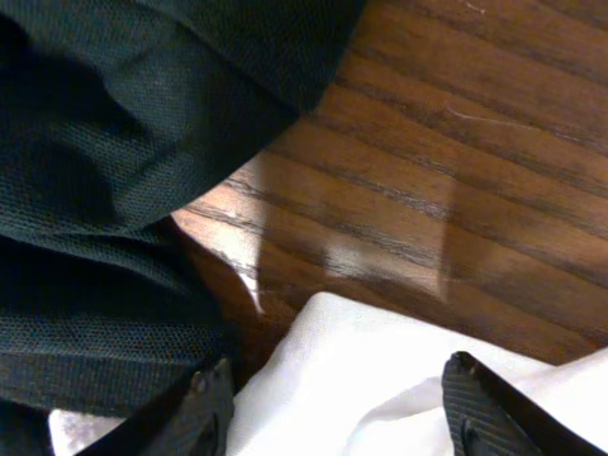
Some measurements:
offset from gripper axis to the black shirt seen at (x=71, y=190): Left by 54 mm, up by 42 mm.
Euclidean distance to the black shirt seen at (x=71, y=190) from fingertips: 69 mm.
